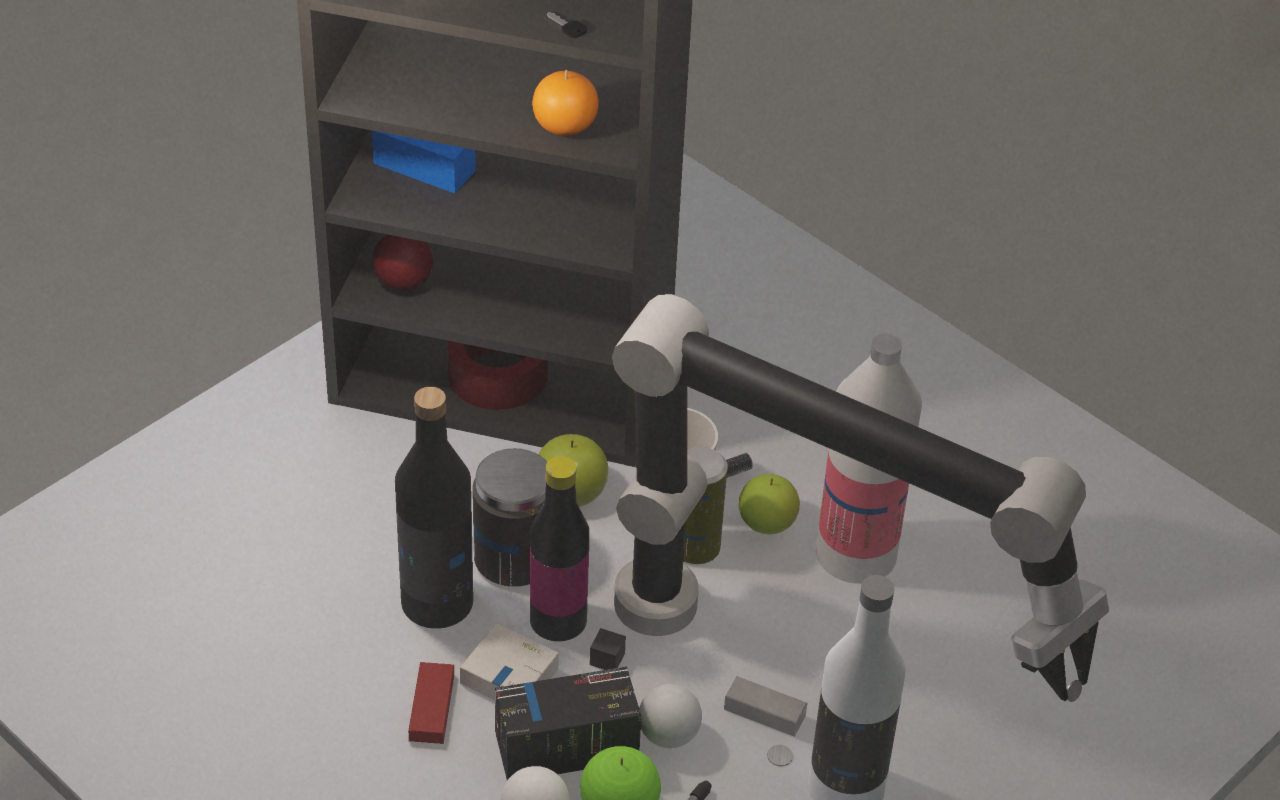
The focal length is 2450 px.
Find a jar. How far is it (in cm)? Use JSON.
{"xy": [506, 513], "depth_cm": 251.2}
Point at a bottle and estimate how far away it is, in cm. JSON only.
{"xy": [434, 521], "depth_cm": 243.4}
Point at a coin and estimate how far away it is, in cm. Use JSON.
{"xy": [779, 755], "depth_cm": 244.7}
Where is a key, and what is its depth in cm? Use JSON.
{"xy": [570, 26], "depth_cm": 236.2}
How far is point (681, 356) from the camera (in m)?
2.29
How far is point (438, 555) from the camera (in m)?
2.47
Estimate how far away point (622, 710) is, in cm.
239.0
